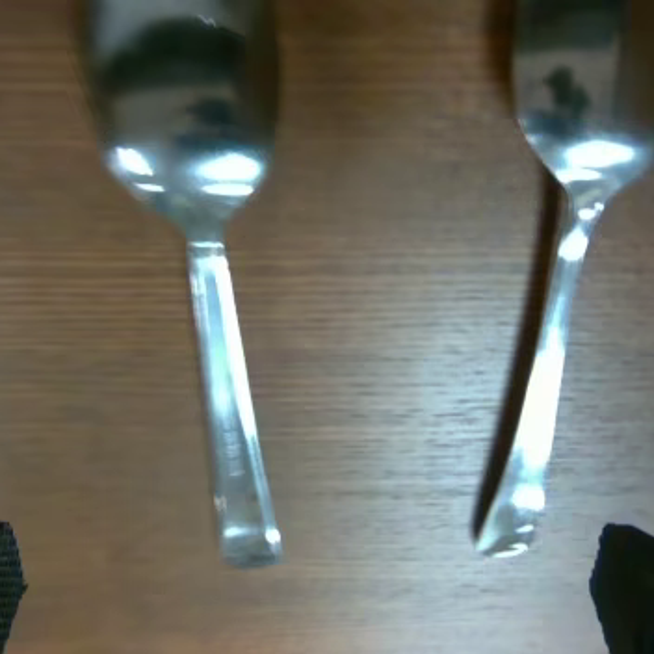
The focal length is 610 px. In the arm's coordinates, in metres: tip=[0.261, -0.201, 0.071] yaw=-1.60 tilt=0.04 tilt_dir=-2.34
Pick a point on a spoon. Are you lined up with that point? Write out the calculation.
Spoon: at (608, 56)
Going straight down, the gripper lands at: (291, 329)
Offset right in the image ≈ 0.070 m
Offset up in the image ≈ 0.070 m
Image right, in the arm's axes = (cos(yaw), sin(yaw)) = (cos(-1.60), sin(-1.60)) = (-0.029, -1.000)
Image up, in the arm's axes = (-sin(yaw), cos(yaw)) = (1.000, -0.029)
Move = offset right · image right + offset up · image up = 0.070 · (-0.029, -1.000) + 0.070 · (1.000, -0.029) = (0.068, -0.072) m
Target = tip + move = (0.261, -0.201) + (0.068, -0.072) = (0.329, -0.273) m
Length of the move = √(0.068² + (-0.072)²) = 0.099 m
Lined up (within 0.02 m)? 0.099 ≥ 0.02, so no
